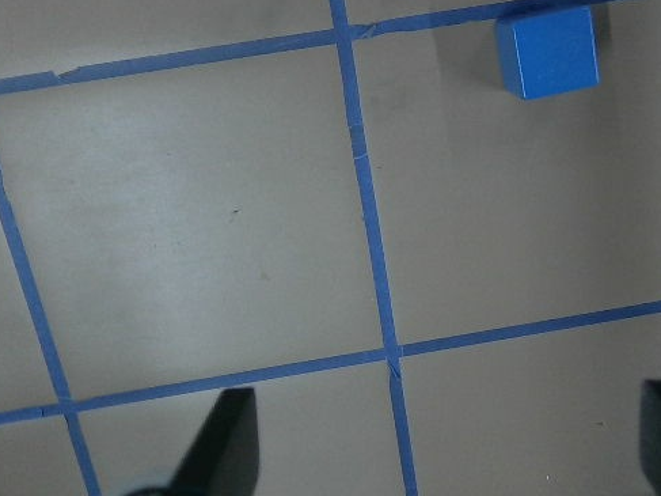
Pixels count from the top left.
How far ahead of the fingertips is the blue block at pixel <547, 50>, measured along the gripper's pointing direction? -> 23.2 cm
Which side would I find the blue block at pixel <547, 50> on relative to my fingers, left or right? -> right
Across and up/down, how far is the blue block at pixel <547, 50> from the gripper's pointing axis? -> 7.8 cm right and 11.0 cm up
